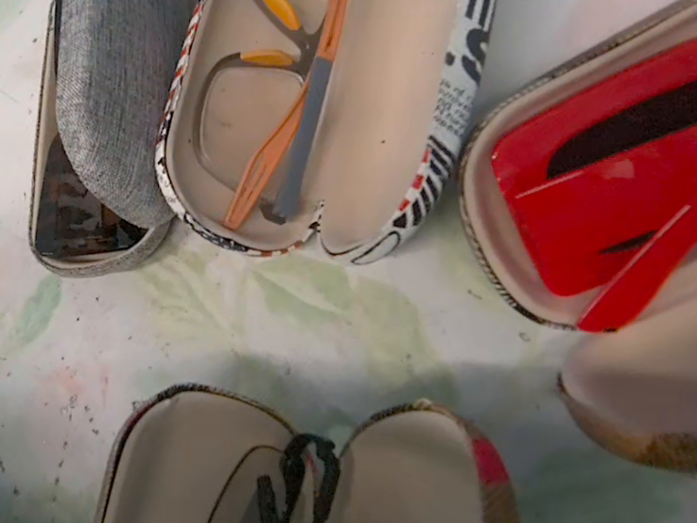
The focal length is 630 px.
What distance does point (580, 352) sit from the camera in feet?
0.604

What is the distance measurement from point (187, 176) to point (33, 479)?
4.74 inches

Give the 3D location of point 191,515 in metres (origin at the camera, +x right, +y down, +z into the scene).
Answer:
(-0.042, 0.063, 0.167)

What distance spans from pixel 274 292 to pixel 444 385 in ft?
0.196

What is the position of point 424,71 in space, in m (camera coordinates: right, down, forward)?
(0.019, -0.050, 0.195)

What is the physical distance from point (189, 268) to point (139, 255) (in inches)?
0.77

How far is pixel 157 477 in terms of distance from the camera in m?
0.165

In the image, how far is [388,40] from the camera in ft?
0.777

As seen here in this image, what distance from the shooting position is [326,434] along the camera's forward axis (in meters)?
0.202

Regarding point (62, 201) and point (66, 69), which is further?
point (62, 201)

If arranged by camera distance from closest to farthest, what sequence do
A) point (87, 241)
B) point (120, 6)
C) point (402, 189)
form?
point (402, 189), point (120, 6), point (87, 241)

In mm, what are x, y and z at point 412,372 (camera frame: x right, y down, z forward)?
(16, 30, 204)

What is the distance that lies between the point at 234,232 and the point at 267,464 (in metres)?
0.067

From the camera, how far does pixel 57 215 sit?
0.227 metres

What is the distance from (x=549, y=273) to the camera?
7.23 inches

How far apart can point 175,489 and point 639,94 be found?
14.6 centimetres

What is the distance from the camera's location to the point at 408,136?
19.0 cm

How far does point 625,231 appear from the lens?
18.1 centimetres

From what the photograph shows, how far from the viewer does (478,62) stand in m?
0.186

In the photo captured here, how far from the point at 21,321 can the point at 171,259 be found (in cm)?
7.3

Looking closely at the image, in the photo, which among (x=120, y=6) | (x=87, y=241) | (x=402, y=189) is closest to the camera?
(x=402, y=189)

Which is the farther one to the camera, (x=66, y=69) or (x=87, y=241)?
(x=87, y=241)

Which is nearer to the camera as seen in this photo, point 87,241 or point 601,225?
point 601,225
